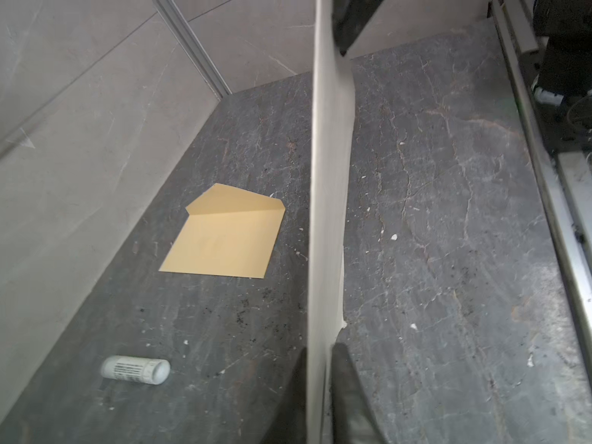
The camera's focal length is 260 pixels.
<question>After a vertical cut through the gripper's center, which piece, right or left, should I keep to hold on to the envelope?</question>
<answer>left</answer>
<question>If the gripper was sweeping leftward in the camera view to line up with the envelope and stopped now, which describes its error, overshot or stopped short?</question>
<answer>stopped short</answer>
